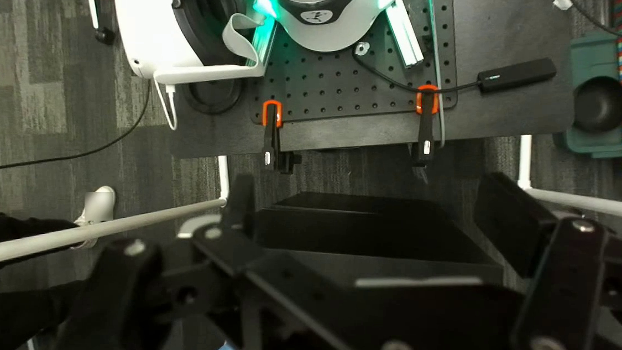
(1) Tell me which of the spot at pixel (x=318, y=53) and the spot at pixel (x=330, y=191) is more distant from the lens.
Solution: My answer is the spot at pixel (x=330, y=191).
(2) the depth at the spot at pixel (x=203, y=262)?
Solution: Close to 0.11 m.
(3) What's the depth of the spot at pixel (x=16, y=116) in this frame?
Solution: 2.08 m or so.
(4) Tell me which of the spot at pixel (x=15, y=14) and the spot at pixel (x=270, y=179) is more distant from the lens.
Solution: The spot at pixel (x=15, y=14) is further away.
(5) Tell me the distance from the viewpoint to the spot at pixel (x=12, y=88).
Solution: Roughly 2.09 m from the viewpoint.
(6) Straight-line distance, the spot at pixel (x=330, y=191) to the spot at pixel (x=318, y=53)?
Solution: That's roughly 1.04 m.
